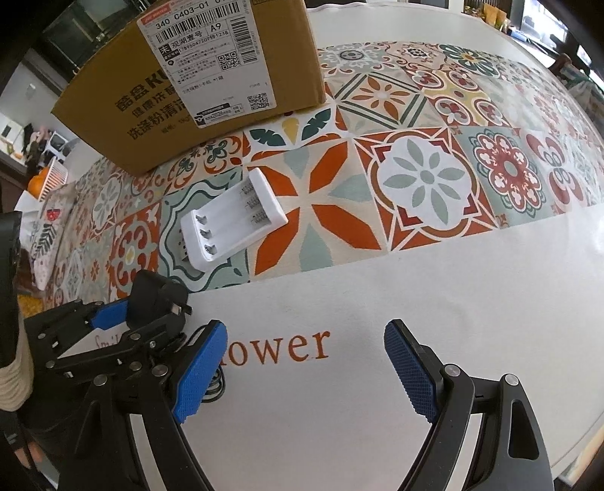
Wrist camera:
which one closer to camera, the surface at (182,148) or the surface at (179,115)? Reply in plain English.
The nearer one is the surface at (179,115).
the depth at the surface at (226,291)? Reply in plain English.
Depth: 0.156 m.
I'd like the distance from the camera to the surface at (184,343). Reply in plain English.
I'd say 0.152 m.
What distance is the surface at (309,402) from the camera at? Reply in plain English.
It's about 0.127 m away.
